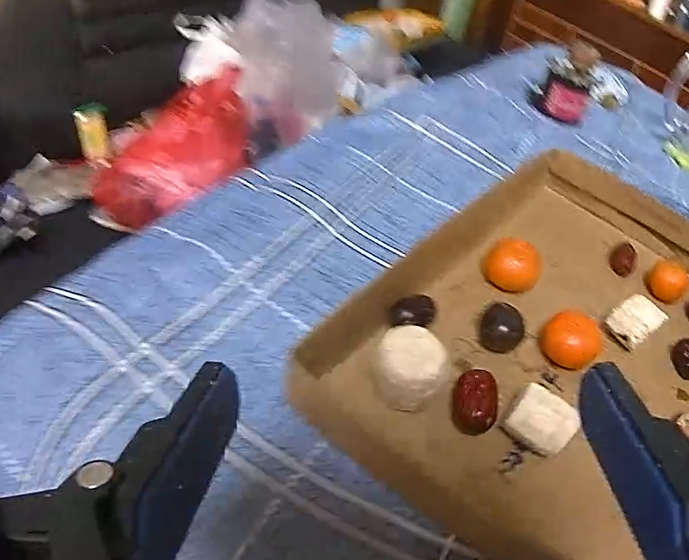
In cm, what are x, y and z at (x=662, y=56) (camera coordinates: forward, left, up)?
(88.7, -70.2, 48.9)

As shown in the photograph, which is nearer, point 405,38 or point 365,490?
point 365,490

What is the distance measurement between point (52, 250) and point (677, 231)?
2.591ft

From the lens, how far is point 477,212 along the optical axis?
0.311 meters

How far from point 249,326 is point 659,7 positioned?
1178mm

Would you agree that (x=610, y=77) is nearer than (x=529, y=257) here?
No

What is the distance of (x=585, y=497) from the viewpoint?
0.204 meters

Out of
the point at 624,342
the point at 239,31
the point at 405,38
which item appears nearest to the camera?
the point at 624,342

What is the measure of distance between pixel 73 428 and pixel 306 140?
0.271m

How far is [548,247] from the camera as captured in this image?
0.336 m

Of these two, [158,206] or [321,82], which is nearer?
[158,206]

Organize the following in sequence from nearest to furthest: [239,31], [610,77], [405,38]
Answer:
[610,77] → [239,31] → [405,38]

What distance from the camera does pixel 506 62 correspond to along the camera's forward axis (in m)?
0.588

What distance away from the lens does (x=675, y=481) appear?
64 mm

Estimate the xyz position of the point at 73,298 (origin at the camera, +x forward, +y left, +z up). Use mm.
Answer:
(230, 137, -12)

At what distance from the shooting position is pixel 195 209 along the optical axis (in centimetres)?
30.3

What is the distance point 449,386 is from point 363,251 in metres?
0.103

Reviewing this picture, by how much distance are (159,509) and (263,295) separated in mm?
195

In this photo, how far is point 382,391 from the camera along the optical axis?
0.760 ft

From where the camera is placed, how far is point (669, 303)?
0.309 m

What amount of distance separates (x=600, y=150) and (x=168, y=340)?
0.453m

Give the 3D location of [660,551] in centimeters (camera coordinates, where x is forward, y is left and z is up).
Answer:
(6.1, -4.8, -4.5)

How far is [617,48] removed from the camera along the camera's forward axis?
3.181 ft
